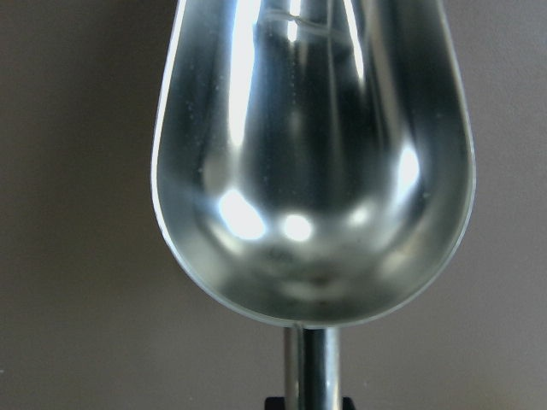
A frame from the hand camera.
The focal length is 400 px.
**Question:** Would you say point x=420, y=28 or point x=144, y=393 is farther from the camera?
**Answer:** point x=144, y=393

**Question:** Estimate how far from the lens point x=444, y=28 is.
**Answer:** 155 mm

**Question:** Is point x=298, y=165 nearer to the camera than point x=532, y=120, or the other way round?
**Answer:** point x=298, y=165

